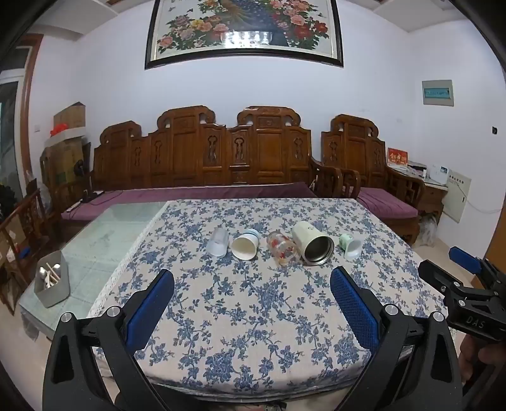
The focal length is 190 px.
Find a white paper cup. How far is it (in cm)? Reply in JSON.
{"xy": [245, 244], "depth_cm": 51.9}
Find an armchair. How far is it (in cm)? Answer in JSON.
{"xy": [373, 164], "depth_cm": 154.4}
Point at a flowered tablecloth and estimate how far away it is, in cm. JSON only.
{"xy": [253, 316], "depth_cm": 35.5}
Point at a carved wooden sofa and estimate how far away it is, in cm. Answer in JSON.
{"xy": [202, 158], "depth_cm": 151.9}
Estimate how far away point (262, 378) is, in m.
0.23
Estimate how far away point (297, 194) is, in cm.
133.3
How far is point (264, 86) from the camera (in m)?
1.37
